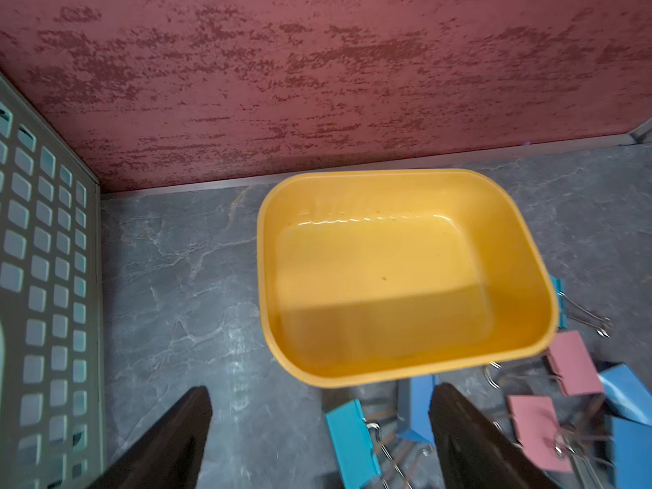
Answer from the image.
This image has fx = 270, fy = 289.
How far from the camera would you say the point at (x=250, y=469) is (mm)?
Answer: 212 mm
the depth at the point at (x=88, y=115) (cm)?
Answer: 22.4 cm
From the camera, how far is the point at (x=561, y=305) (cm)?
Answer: 30.4 cm
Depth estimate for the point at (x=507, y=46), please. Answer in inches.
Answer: 10.7 in
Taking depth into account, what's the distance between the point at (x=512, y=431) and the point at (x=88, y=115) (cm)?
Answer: 45.5 cm
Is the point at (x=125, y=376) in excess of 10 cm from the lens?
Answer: yes
